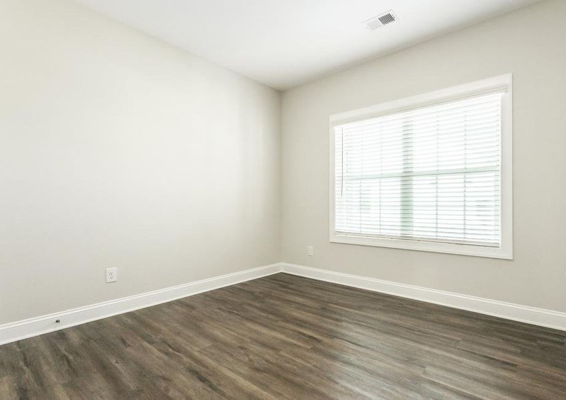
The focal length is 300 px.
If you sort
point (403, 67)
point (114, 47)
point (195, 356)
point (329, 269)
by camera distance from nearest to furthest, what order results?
point (195, 356) < point (114, 47) < point (403, 67) < point (329, 269)

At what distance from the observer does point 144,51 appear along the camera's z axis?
10.2 ft

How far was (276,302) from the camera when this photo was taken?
318 centimetres

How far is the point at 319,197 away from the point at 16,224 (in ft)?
10.5

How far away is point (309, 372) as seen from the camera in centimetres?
184

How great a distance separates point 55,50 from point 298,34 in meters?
2.22

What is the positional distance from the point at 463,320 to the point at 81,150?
12.2ft

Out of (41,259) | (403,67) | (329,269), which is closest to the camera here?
(41,259)

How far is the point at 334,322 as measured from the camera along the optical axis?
8.63 ft

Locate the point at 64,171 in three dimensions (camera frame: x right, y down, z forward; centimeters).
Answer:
(-186, -24, 256)

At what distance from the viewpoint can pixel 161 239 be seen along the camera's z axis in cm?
322

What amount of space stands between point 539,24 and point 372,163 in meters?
1.92

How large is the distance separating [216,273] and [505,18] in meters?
4.01

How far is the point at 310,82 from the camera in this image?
14.2 feet

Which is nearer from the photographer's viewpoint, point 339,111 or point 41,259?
point 41,259

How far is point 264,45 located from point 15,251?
3005 mm

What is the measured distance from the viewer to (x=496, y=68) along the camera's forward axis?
9.26 ft

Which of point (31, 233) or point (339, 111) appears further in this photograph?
point (339, 111)

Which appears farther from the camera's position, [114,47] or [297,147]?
[297,147]

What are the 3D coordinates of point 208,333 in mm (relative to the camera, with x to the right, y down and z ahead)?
(-599, 1067, 2406)

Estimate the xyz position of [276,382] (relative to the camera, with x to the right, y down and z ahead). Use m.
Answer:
(-0.04, 1.06, 1.74)

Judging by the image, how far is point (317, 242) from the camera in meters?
4.22

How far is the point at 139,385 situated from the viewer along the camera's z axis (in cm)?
171
